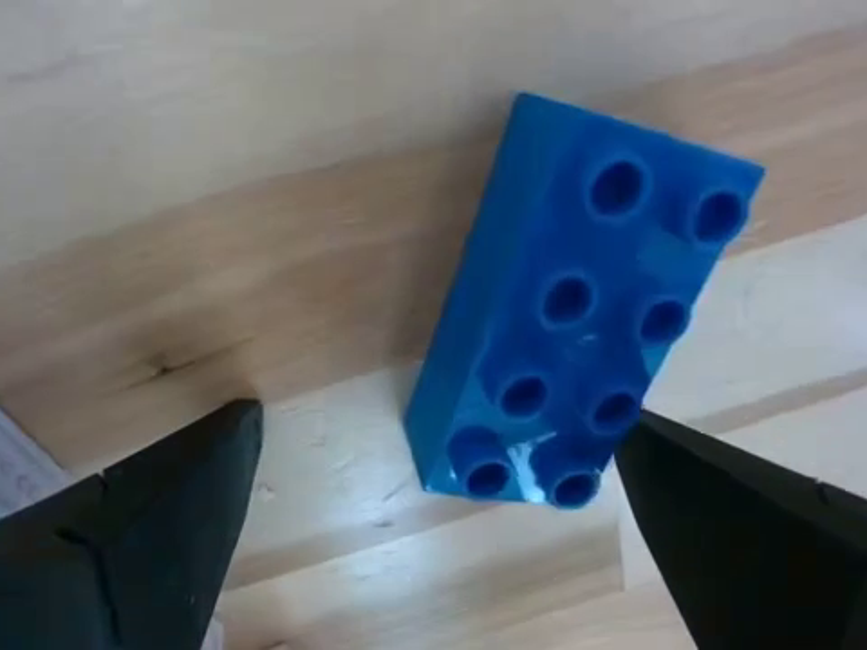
(1) In the real world, how wide is the blue brick @ [613, 208]?
Solution: 3.3 cm
(2) Compute the real length of the blue brick @ [613, 208].
Solution: 5.8 cm
